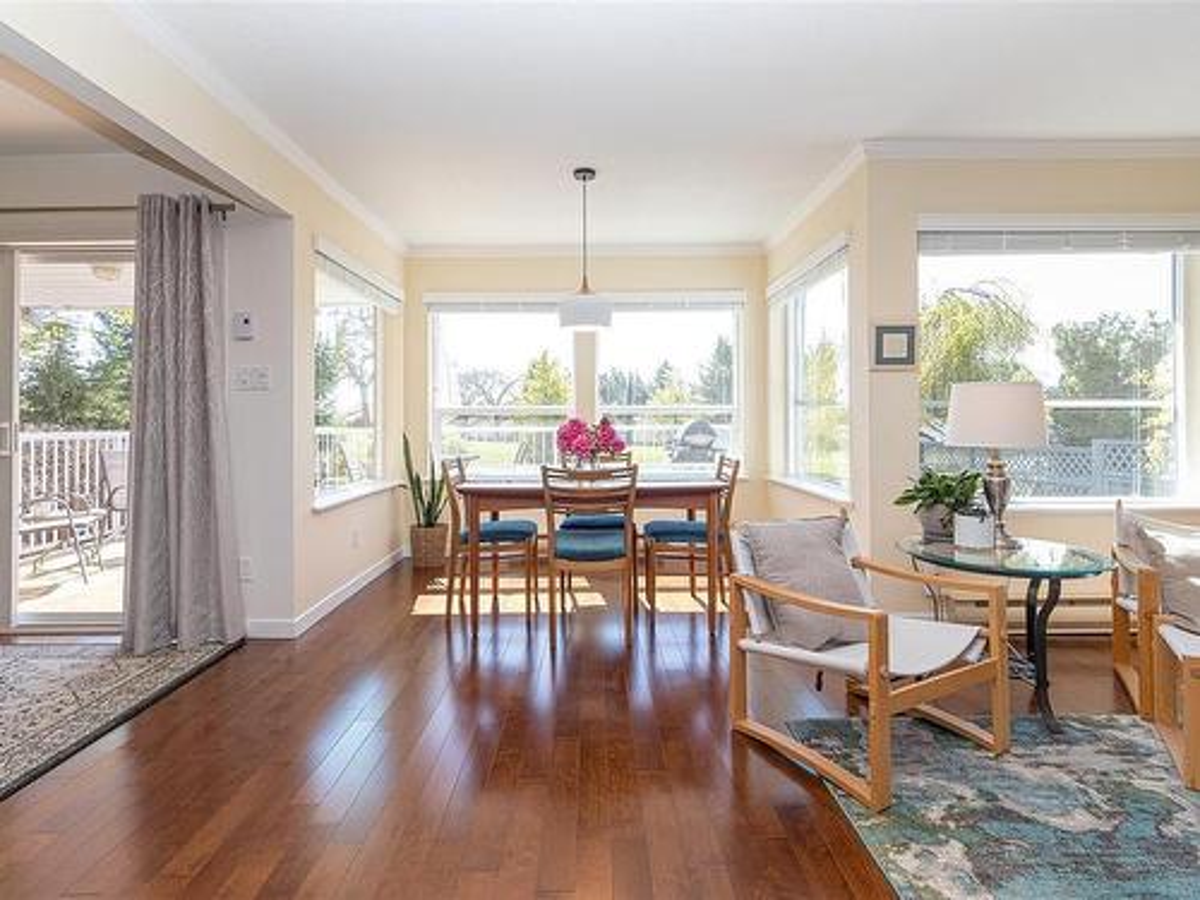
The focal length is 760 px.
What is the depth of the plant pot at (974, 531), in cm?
306.6
